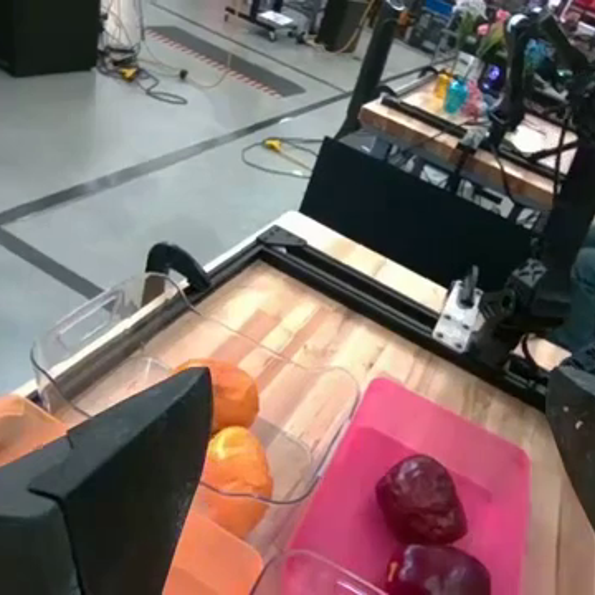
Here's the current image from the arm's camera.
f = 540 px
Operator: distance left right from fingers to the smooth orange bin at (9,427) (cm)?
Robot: Estimate: 28.0 centimeters left.
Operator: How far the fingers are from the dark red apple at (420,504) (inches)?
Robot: Approximately 16.1 inches.
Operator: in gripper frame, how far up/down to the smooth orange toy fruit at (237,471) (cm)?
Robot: Shift 22.8 centimeters down.
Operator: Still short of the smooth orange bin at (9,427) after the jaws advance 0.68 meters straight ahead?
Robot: no
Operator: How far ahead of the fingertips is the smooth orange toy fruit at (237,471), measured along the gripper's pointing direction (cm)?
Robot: 27.3 centimeters more.
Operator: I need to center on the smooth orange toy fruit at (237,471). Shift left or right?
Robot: Left, that's it.
